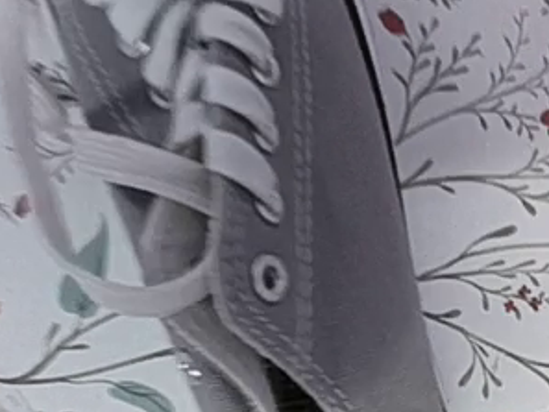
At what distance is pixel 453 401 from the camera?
0.19 metres

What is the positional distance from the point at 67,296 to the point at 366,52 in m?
0.12

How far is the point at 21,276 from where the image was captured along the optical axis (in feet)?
0.63

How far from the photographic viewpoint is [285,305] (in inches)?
4.61

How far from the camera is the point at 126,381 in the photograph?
0.19m

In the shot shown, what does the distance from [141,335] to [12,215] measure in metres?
0.06

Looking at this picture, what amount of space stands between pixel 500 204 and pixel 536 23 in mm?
61

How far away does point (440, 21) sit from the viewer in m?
0.19

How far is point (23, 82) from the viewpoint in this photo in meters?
0.19

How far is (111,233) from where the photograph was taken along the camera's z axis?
19.1 centimetres

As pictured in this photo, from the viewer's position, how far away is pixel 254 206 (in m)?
0.12

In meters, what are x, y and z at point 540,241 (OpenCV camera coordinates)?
(0.084, 0.012, 0.187)

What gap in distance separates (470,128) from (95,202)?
0.12m

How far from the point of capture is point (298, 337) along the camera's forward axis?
0.387 ft

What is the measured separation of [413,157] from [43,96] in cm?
11.9

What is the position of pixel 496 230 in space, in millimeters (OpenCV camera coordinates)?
(69, 8, 188)

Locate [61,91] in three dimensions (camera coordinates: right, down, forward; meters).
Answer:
(-0.068, -0.036, 0.192)

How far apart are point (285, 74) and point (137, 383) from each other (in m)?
0.11
